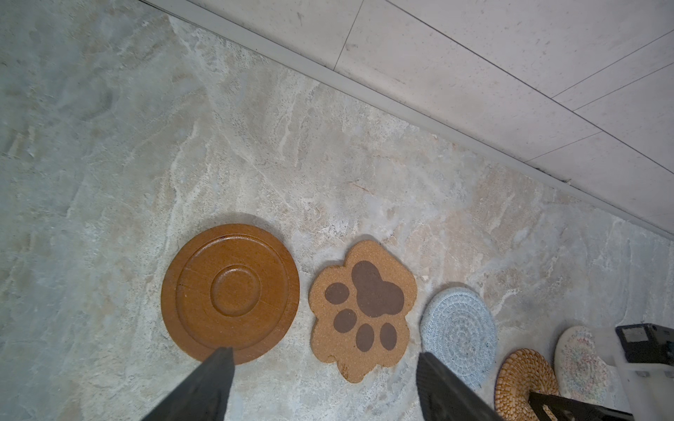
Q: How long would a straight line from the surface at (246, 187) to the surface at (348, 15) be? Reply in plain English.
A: Between the surface at (246, 187) and the surface at (348, 15), the distance is 18.7 centimetres.
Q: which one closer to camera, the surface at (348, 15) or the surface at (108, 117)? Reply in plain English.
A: Looking at the surface at (348, 15) and the surface at (108, 117), the camera sits closer to the surface at (108, 117).
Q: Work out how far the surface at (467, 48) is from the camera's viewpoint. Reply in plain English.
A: From the lens, the surface at (467, 48) is about 24.1 centimetres away.
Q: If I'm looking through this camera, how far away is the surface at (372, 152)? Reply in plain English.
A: As far as I can tell, the surface at (372, 152) is 27.1 centimetres from the camera.
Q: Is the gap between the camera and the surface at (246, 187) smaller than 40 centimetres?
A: Yes.
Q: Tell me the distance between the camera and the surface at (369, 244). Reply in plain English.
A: Measured from the camera, the surface at (369, 244) is 25.0 centimetres away.
